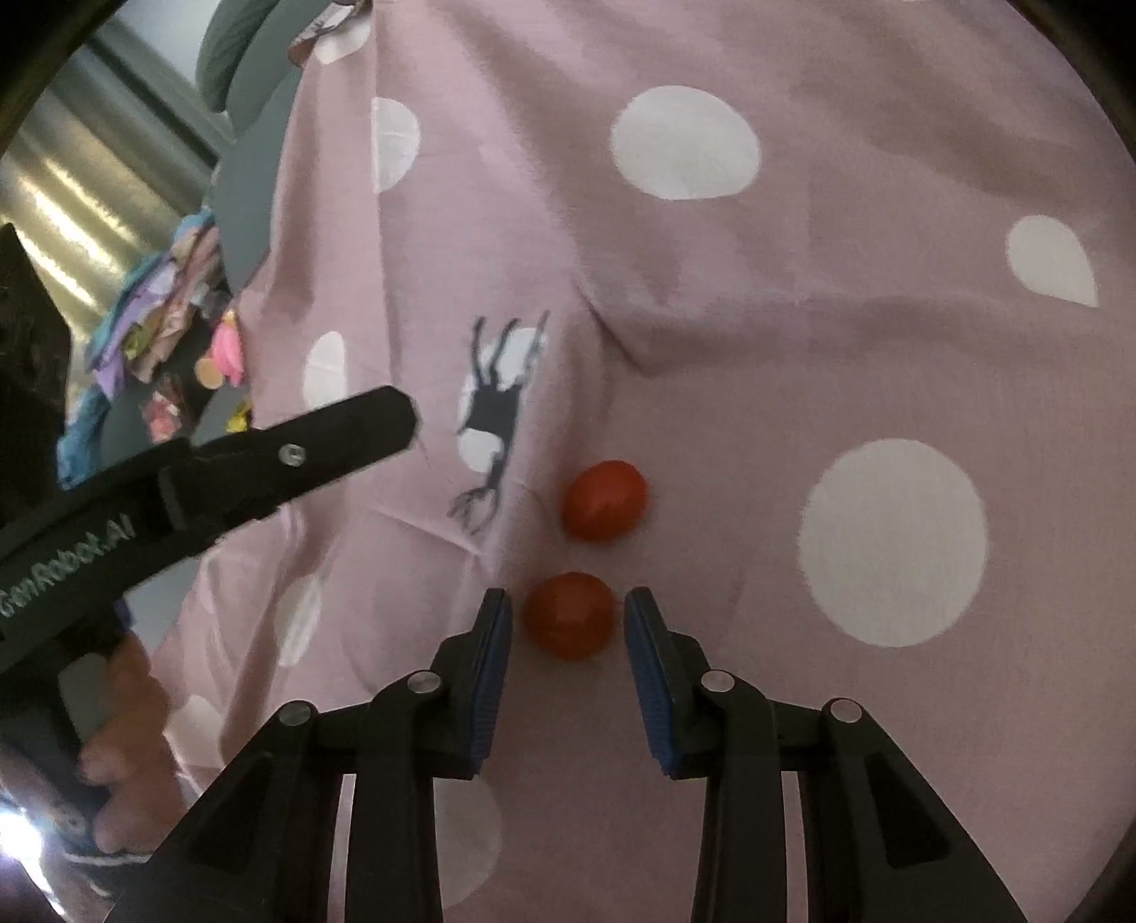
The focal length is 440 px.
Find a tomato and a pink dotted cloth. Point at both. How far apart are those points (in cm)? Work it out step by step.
Tomato: at (605, 501), depth ≈ 14.2 cm
Pink dotted cloth: at (810, 260), depth ≈ 12.8 cm
Difference in the image plane ≈ 11.7 cm
Depth difference = 14.2 - 12.8 = 1.4 cm
Total distance = √(difference in the image plane² + depth difference²) = √(11.7² + 1.4²) = 11.8 cm
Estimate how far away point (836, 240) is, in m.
0.12
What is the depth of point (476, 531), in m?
0.18
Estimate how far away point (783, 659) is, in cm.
11.0
